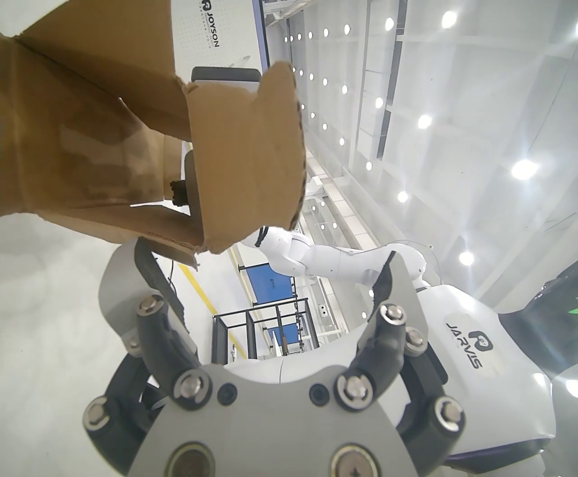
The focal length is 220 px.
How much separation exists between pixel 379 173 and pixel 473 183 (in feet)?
6.900

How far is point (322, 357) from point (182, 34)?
3.017 metres

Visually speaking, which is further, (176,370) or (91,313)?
(91,313)

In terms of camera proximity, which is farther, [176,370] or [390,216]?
[390,216]

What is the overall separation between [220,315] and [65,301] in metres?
2.467

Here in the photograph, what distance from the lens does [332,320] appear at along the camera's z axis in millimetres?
5283

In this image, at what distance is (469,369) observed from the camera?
0.281 m

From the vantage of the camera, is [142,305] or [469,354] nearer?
[142,305]

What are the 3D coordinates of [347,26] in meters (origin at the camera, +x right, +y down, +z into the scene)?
(1.685, -5.051, 4.728)

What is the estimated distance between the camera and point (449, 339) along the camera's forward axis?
315mm

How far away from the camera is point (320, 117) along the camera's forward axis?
6700 mm

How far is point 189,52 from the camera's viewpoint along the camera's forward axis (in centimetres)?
214.7

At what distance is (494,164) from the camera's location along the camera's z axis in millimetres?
3050

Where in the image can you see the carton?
(81, 136)

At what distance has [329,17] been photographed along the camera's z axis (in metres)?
5.112

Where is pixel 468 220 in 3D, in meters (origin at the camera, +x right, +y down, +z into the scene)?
(3.386, -0.387, 3.652)

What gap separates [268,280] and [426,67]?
492.6 cm

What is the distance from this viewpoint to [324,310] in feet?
17.902
